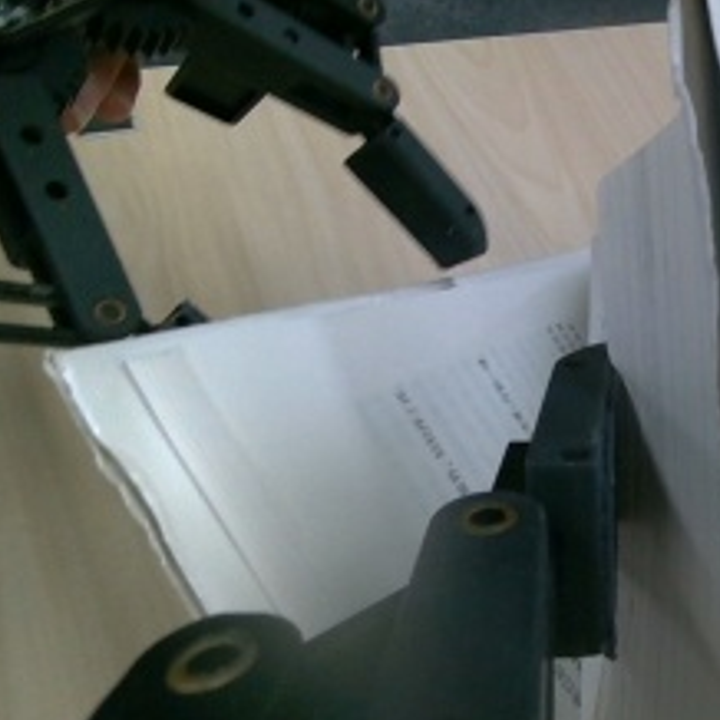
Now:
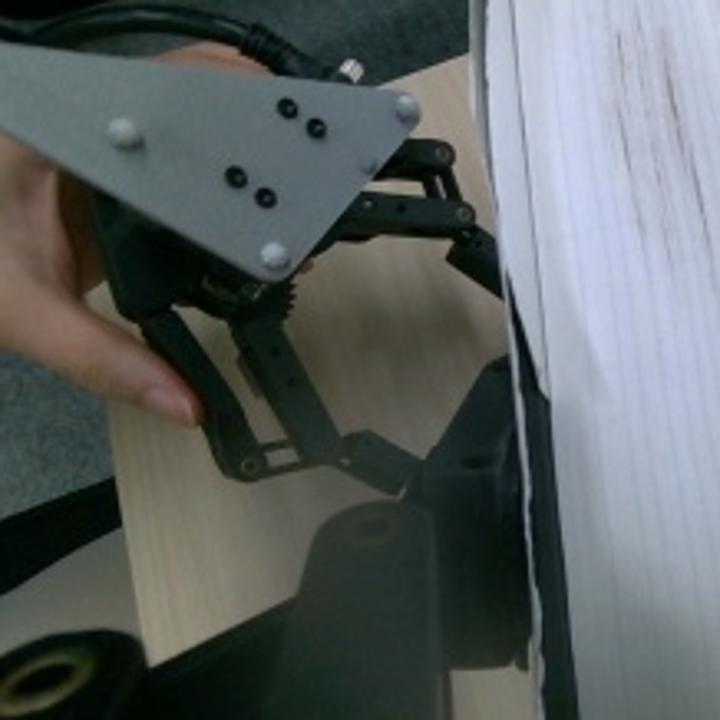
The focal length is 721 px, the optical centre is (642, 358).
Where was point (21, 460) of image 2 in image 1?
out of view
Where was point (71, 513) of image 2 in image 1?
out of view
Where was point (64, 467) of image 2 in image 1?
out of view
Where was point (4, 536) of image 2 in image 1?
out of view
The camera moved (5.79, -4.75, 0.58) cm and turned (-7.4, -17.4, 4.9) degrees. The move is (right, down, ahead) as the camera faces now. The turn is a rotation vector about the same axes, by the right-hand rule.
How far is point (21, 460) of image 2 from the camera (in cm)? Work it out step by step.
In image 1: out of view, so can't triangulate
Estimated depth ≈ 99.2 cm
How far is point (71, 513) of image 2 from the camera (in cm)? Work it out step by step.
In image 1: out of view, so can't triangulate
Estimated depth ≈ 42.4 cm
